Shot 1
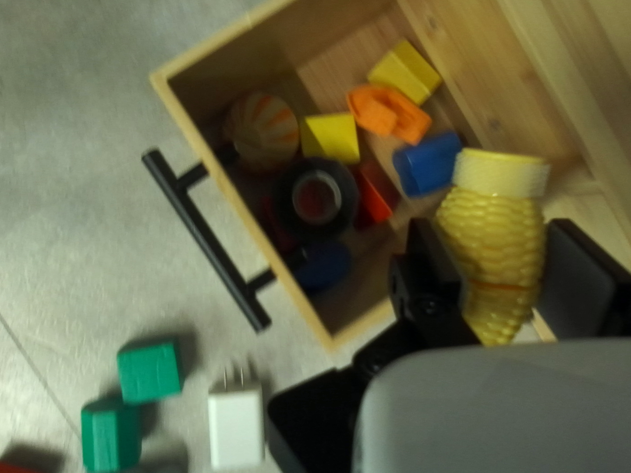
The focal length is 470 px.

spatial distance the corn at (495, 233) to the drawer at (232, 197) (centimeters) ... 12
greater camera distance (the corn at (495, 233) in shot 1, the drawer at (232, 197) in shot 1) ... drawer
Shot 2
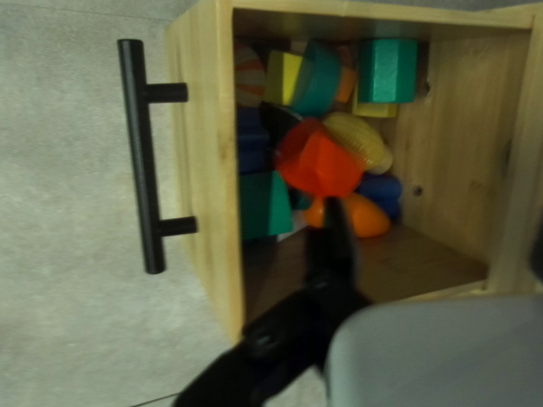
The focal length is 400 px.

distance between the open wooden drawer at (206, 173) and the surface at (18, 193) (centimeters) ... 15
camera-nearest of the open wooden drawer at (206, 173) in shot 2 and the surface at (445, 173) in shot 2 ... open wooden drawer at (206, 173) in shot 2
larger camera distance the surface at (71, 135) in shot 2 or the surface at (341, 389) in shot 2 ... surface at (71, 135) in shot 2
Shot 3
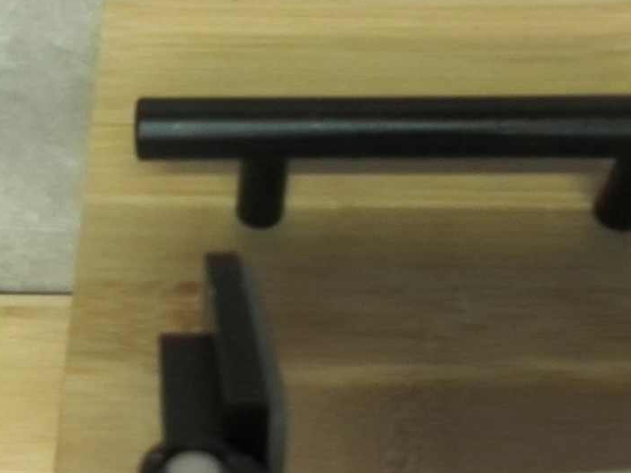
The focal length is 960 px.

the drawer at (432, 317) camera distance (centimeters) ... 22
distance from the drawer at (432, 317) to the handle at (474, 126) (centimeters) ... 4
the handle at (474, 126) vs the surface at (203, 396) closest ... surface at (203, 396)
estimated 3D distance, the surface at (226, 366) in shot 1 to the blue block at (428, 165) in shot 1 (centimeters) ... 22
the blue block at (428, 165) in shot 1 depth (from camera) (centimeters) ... 33
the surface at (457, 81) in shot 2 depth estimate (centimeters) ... 27
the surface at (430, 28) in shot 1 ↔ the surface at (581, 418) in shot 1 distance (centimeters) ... 31
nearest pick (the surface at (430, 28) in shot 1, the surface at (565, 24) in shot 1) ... surface at (565, 24) in shot 1
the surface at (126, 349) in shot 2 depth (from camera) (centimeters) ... 33
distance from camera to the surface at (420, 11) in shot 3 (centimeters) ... 26
